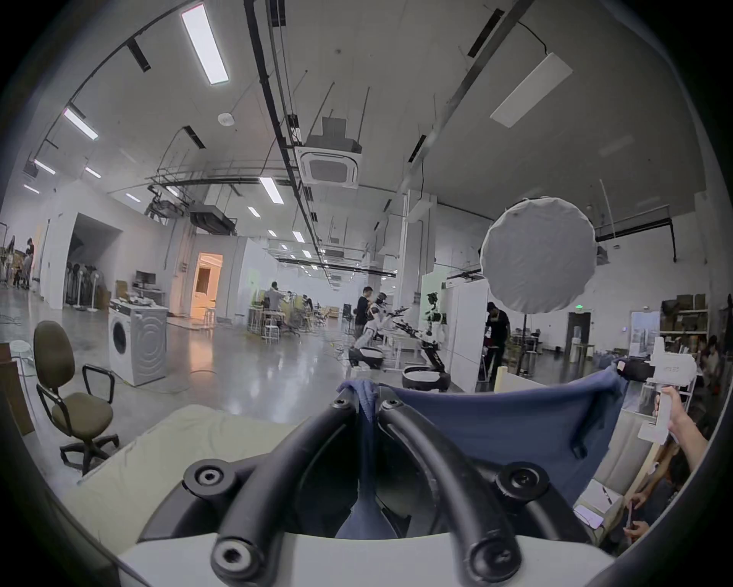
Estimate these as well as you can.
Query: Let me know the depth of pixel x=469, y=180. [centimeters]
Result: 522.1cm.
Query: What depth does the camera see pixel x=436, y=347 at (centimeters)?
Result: 307.0cm.
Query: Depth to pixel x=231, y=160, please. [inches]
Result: 190.4in.
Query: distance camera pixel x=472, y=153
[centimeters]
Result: 416.7cm.
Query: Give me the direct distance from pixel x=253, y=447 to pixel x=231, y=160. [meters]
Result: 7.116m.
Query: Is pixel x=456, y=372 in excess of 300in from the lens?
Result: Nope.
